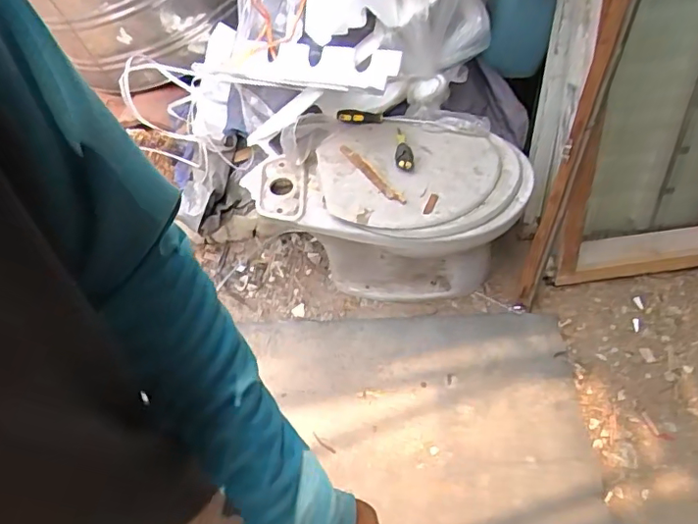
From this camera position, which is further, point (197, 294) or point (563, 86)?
point (563, 86)

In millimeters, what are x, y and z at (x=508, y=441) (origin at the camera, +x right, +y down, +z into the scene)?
(365, 410, 1267)

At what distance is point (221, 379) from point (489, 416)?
3.497ft

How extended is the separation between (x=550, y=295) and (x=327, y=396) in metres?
0.703

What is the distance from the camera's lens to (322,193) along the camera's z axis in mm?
1221

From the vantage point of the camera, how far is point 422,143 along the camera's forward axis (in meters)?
1.250

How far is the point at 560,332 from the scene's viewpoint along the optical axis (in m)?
1.441

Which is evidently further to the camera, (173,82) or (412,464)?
(173,82)

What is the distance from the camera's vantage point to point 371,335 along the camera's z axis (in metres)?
1.456

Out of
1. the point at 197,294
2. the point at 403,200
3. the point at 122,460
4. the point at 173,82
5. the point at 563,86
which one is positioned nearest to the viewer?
the point at 122,460

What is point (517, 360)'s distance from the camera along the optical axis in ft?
4.447

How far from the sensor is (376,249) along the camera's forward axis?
4.789ft

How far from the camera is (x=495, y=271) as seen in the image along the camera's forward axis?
5.095ft

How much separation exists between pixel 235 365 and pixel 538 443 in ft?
3.518

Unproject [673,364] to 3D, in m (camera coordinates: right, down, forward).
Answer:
(0.825, 0.260, 1.404)

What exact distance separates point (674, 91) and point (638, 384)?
752 mm

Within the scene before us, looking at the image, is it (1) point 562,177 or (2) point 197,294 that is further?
(1) point 562,177

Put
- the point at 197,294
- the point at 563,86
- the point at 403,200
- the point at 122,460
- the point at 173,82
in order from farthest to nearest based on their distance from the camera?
the point at 173,82
the point at 563,86
the point at 403,200
the point at 197,294
the point at 122,460

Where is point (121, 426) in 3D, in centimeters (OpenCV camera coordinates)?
(-12.3, 8.9, 29.8)

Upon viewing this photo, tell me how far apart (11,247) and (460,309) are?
137.6cm

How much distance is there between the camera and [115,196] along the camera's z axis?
0.279 metres

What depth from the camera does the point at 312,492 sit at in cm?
39.2

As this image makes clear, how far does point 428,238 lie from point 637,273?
2.382 ft
